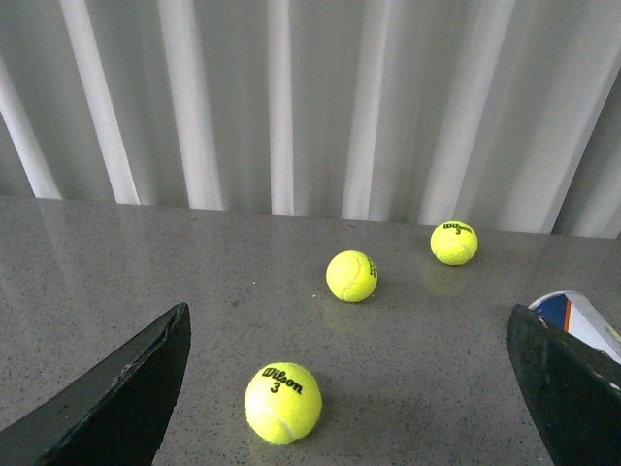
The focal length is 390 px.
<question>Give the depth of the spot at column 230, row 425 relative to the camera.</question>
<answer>approximately 35.6 centimeters</answer>
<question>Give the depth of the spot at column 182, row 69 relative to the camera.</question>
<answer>approximately 58.9 centimeters</answer>
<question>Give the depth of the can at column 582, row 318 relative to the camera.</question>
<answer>approximately 32.6 centimeters</answer>
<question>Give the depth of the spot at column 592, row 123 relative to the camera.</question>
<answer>approximately 59.0 centimeters</answer>
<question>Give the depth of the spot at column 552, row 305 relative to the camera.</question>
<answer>approximately 35.1 centimeters</answer>
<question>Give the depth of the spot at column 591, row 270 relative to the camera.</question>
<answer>approximately 61.9 centimeters</answer>
